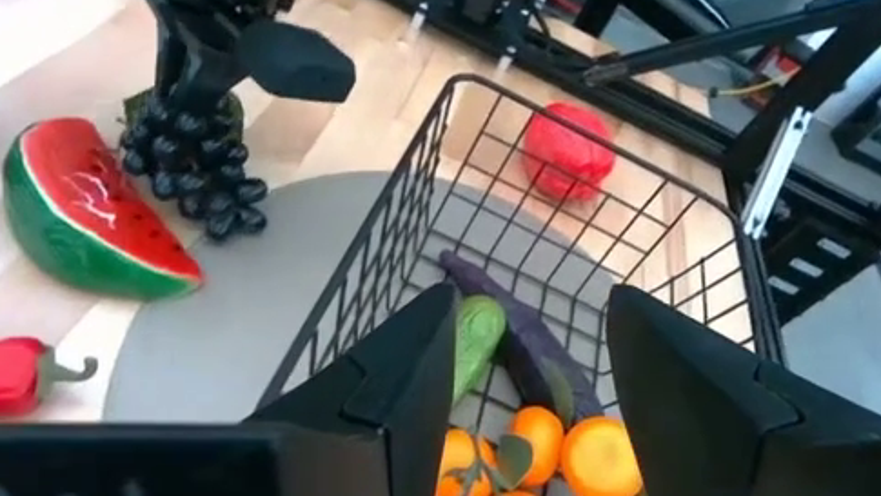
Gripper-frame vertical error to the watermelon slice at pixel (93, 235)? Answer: Move the gripper 2.4 in down.
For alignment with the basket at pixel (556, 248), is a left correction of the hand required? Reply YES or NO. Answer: NO
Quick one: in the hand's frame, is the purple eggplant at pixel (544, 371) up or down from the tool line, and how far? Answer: Move 6.4 in down.
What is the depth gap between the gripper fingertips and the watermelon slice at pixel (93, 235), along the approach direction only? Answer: 7.5 in ahead.
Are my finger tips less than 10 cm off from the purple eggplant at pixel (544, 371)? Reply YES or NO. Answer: NO
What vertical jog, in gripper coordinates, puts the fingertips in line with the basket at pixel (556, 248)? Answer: It's 5.7 in down in the gripper's frame.
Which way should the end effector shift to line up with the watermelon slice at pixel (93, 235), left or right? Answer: left
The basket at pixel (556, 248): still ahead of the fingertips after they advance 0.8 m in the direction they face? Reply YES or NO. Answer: NO
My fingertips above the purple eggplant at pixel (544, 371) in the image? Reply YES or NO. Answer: YES.
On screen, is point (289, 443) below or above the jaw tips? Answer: Point (289, 443) appears below the jaw tips in the image.
